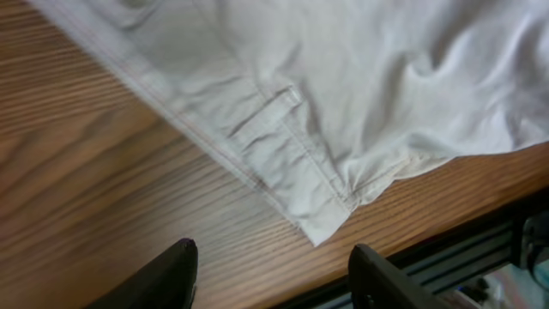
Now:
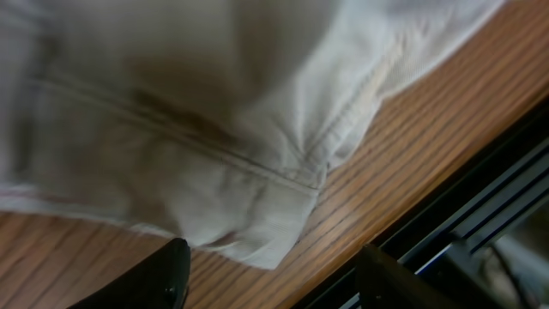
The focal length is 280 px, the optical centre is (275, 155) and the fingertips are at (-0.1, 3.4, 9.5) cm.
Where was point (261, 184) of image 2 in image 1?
[330, 197]
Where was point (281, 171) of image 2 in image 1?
[341, 194]
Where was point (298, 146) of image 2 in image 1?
[353, 185]
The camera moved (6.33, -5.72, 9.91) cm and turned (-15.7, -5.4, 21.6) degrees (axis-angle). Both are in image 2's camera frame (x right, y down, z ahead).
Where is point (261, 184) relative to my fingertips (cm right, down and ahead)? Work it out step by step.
In image 1: (330, 197)
Lens distortion: small
Corrected for the turn = (330, 197) rotated by (15.7, 5.4, -21.6) degrees = (355, 93)
Parallax in x = 355 − 261 = 94 px
Pixels from centre = 355 − 275 = 80 px
Depth = (focal length × move right − pixels from centre × move ahead) / parallax = (280 × 6.33 − 80 × 9.91) / 94 = (1772.4 − 792.8) / 94 = 979.6 / 94 = 10.4 cm
Right of the camera = (x − centre x) × depth / focal length = (261 − 275) × 10.4 / 280 = -0.5 cm
Down from the camera = (y − centre y) × depth / focal length = (184 − 155) × 10.4 / 280 = 1.1 cm
From the fingertips = (right, down, depth) − fingertips = (-0.5, 1.1, 10.4) − (-0.1, 3.4, 9.5) = (-0.4, -2.3, 0.9) cm
Is that point where the fingertips would close? no
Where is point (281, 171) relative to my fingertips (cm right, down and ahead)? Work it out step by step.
In image 1: (341, 194)
Lens distortion: small
Corrected for the turn = (341, 194) rotated by (15.7, 5.4, -21.6) degrees = (366, 85)
Parallax in y = 85 − 171 = -86 px
Pixels from centre = 85 − 155 = -70 px
Depth = (focal length × move down − pixels from centre × move ahead) / parallax = (280 × (-5.72) − (-70) × 9.91) / (-86) = (-1601.6 − (-693.7)) / (-86) = -907.9 / (-86) = 10.6 cm
Right of the camera = (x − centre x) × depth / focal length = (281 − 275) × 10.6 / 280 = 0.2 cm
Down from the camera = (y − centre y) × depth / focal length = (171 − 155) × 10.6 / 280 = 0.6 cm
From the fingertips = (right, down, depth) − fingertips = (0.2, 0.6, 10.6) − (-0.1, 3.4, 9.5) = (0.3, -2.8, 1.1) cm
Is that point where the fingertips would close? no
